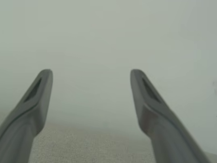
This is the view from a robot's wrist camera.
The surface at 143,19 or the surface at 21,114: which one is nearer the camera? Answer in JSON.
Answer:
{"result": "surface at 21,114"}
Between the surface at 121,70 and the surface at 70,90, what's the distance? Give it in m. Answer in JSON.
Answer:
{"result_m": 0.18}
Could you check if the surface at 121,70 is closer to the camera than 0.3 metres? Answer in JSON.
Answer:
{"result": false}
I want to know how far the surface at 70,90 is from the camera. Give it in m. Answer in JSON.
Answer:
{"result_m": 0.64}
Give me the range from the camera to the surface at 14,29. Give it in m. Answer in JSON.
Answer:
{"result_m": 0.59}
Estimate the distance from the camera to the surface at 205,123. Give it in m. Answer in JSON.
Answer:
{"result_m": 0.65}
The surface at 34,58 is how far from the camera? Give it in m. Answer in JSON.
Answer:
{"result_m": 0.61}
